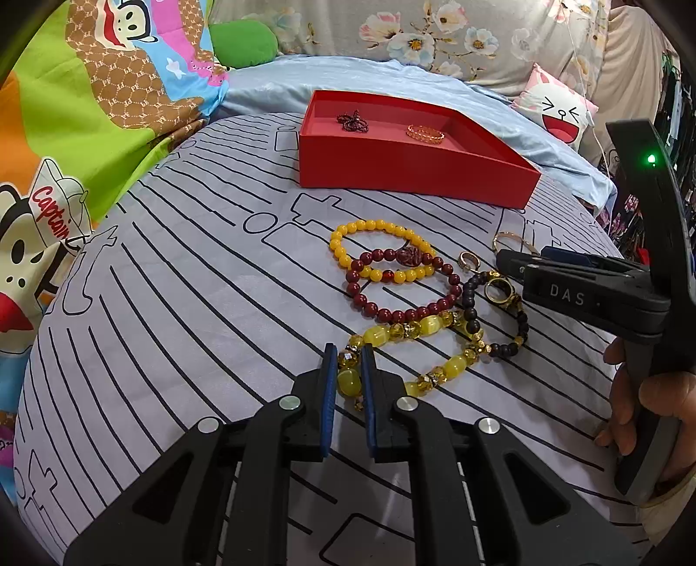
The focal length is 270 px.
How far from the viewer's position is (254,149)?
0.271 metres

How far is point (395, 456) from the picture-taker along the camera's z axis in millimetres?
63

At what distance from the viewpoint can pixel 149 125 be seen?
250mm

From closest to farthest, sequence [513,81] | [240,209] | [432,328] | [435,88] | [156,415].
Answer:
[156,415] < [432,328] < [240,209] < [435,88] < [513,81]

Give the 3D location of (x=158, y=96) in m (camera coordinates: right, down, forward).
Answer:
(-0.330, -0.325, 0.290)

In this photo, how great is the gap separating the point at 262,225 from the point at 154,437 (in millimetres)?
154

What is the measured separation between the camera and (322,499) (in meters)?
0.083

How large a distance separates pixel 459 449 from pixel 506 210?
25.9cm

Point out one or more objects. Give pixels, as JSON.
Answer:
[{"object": "gold ring", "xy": [470, 260]}, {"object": "yellow bead bracelet", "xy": [344, 257]}, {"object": "yellow glass-bead bracelet", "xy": [435, 325]}]

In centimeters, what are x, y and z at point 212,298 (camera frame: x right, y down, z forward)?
(-7.8, 0.9, 14.1)

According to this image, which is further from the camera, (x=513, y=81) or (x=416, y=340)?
(x=513, y=81)

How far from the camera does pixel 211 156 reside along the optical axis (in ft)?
0.847

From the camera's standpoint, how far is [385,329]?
13.7cm

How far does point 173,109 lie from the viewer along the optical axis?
0.944 ft

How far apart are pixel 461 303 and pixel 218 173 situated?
246 millimetres

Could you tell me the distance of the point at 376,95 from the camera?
34.4cm

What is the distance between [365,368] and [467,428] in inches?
1.83
